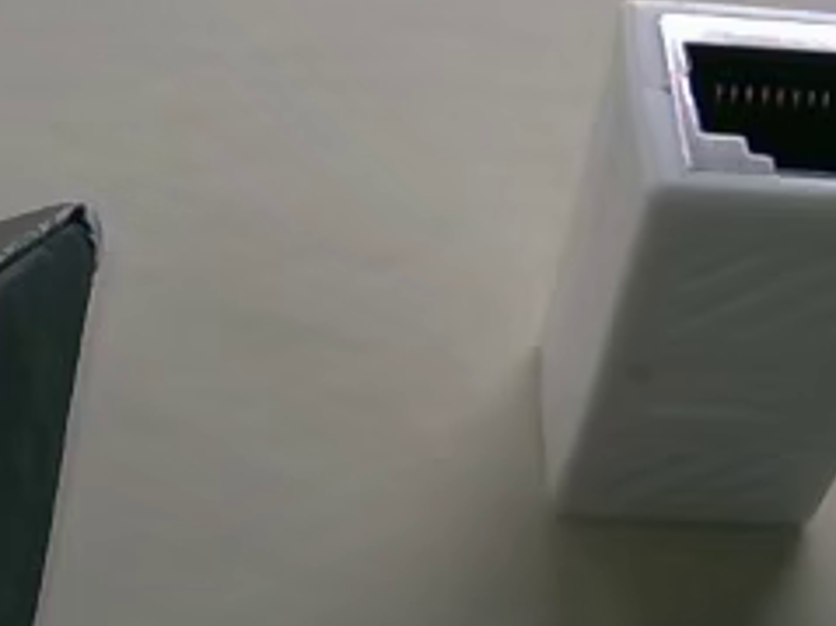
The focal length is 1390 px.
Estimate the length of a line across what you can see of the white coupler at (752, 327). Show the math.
Physical size ≈ 4.1 cm
Edge pixels: (703, 522), (831, 16)
Size in pixels = sqrt((831 - 703)^2 + (522 - 16)^2) = 522 px
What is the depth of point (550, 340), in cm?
11.3
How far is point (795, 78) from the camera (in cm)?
9.6
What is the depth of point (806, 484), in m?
0.106
